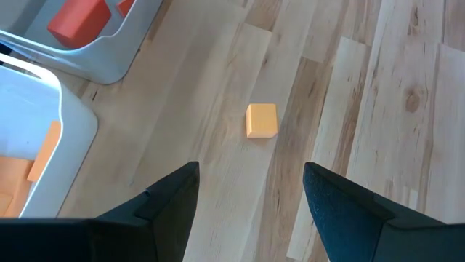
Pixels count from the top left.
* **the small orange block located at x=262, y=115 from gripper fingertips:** 14 centimetres.
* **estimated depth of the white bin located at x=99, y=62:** 22 centimetres.
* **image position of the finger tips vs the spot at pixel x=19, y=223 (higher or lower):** Higher.
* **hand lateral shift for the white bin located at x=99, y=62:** Left 14 centimetres.
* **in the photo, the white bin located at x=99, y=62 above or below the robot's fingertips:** Above.
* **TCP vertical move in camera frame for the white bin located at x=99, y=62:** Up.
